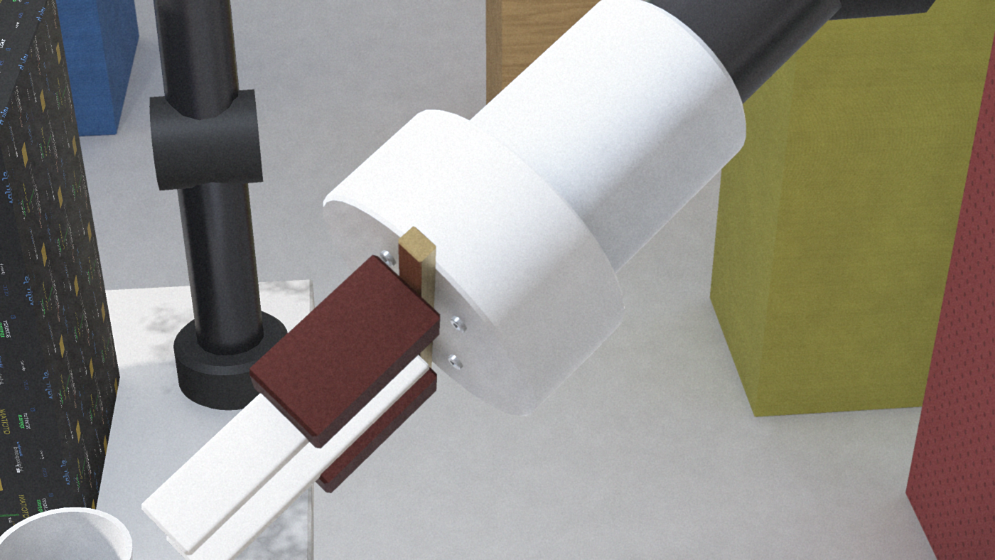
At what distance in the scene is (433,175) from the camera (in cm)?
39.9

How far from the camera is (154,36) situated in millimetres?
3377

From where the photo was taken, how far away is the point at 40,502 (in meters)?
0.834

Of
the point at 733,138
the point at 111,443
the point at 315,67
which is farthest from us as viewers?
the point at 315,67

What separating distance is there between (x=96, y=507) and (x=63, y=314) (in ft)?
0.432

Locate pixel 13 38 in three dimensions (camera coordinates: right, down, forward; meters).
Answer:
(-0.251, -0.125, 0.797)

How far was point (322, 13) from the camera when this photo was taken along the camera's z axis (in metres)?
3.482

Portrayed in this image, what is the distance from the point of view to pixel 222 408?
974mm

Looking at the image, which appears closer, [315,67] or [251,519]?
[251,519]

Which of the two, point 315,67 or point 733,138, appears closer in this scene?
point 733,138

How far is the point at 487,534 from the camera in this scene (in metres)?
2.060

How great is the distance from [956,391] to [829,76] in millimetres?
428

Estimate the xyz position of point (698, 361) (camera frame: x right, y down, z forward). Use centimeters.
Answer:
(31.2, 12.6, 238.3)

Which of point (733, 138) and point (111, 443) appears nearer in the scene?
point (733, 138)

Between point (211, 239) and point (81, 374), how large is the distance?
111mm

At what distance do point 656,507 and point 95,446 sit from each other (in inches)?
51.02

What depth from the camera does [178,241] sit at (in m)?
2.672

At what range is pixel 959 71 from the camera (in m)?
1.976

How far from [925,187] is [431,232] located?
178.4cm

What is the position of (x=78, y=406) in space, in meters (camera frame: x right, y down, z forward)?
(-0.235, 0.071, 0.865)

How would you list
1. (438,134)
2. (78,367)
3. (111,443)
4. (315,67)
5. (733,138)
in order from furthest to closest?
(315,67) → (111,443) → (78,367) → (733,138) → (438,134)

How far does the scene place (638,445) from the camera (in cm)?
221.5

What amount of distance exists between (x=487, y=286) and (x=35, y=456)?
0.499 m
